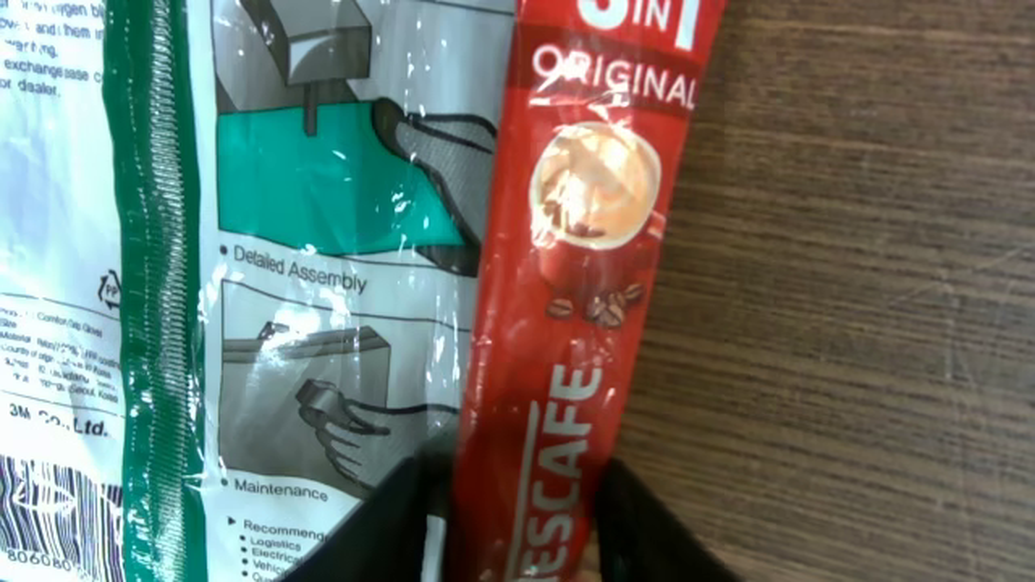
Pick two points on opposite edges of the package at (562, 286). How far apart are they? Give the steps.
Physical span ≈ 2.4 cm
Endpoints: (482, 273), (648, 300)
Apparent span = √((648 - 482)² + (300 - 273)²) = 168 px
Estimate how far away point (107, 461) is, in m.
0.112
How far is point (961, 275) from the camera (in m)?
0.075
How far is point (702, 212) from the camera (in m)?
0.083
